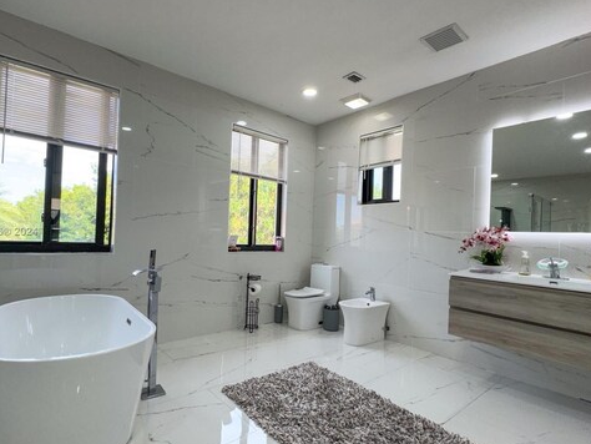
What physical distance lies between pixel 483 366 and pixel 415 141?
86.4 inches

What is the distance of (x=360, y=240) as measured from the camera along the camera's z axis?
12.8 ft

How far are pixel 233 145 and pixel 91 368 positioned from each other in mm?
2779

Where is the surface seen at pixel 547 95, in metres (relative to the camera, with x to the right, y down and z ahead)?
(1.98, -0.99, 2.71)

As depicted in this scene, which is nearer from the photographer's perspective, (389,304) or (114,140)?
(114,140)

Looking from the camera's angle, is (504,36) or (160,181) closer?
(504,36)

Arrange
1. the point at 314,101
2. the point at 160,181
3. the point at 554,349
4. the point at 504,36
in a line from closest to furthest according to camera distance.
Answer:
the point at 554,349 → the point at 504,36 → the point at 160,181 → the point at 314,101

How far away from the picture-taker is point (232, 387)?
7.35 feet

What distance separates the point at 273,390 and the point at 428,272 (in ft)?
6.29

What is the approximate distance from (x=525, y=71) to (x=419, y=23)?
43.4 inches

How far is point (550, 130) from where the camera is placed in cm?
271

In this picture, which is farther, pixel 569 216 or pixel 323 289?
pixel 323 289

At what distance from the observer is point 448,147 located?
322 centimetres

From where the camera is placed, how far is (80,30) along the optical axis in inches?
98.3

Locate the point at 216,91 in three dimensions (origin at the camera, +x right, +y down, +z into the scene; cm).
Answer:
(-86, -139, 346)

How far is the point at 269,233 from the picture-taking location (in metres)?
4.14

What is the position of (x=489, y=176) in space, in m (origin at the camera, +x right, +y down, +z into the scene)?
(1.68, -0.39, 2.95)

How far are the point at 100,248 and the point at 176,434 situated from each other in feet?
5.68

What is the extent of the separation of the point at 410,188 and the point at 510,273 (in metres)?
1.21

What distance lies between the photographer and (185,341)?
3132 millimetres

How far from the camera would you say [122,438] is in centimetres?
156

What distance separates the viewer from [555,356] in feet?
7.00

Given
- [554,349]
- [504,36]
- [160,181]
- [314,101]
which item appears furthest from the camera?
[314,101]
